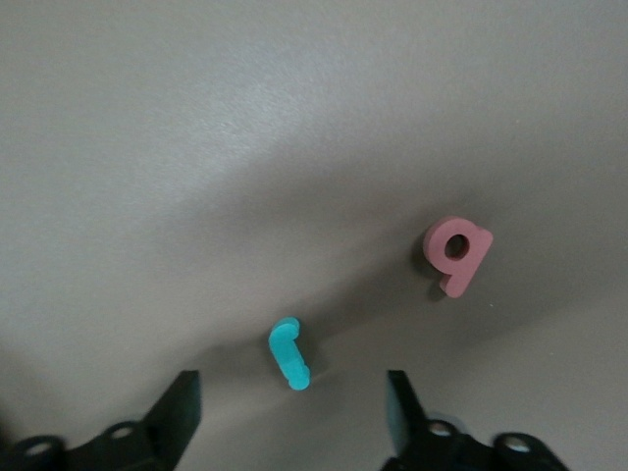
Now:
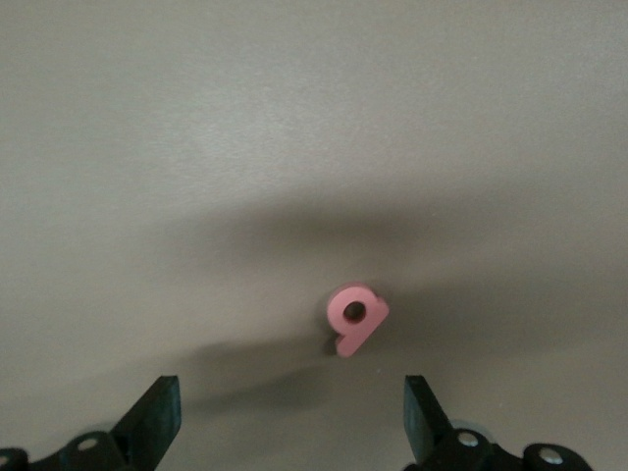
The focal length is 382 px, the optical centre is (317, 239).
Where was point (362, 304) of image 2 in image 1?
[463, 237]
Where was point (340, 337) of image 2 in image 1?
[447, 276]
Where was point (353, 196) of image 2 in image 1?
[429, 123]
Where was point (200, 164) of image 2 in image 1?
[261, 128]
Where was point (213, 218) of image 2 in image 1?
[286, 182]
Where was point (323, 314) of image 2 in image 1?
[422, 256]
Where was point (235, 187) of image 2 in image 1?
[302, 144]
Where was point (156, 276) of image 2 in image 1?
[241, 257]
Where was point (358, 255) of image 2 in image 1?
[447, 186]
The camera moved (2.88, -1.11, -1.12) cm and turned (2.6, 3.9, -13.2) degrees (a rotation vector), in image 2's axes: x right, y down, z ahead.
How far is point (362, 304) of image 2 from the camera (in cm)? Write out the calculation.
Match in image 1: (463, 237)
Lens distortion: small
Corrected for the turn = (463, 237) rotated by (-2.6, -3.9, 13.2) degrees = (429, 284)
Shift in x = 429 − 362 = 67 px
Pixels from centre = 429 − 317 = 112 px
Depth = (focal length × move right − pixels from centre × move ahead) / shift = (382 × 2.88 − 112 × (-1.12)) / 67 = (1100.16 − (-125.44)) / 67 = 1225.6 / 67 = 18.3 cm
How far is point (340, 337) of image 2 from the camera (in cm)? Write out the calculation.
Match in image 1: (447, 276)
Lens distortion: small
Corrected for the turn = (447, 276) rotated by (-2.6, -3.9, 13.2) degrees = (406, 318)
Shift in x = 406 − 340 = 66 px
Pixels from centre = 406 − 317 = 89 px
Depth = (focal length × move right − pixels from centre × move ahead) / shift = (382 × 2.88 − 89 × (-1.12)) / 66 = (1100.16 − (-99.68)) / 66 = 1199.84 / 66 = 18.2 cm
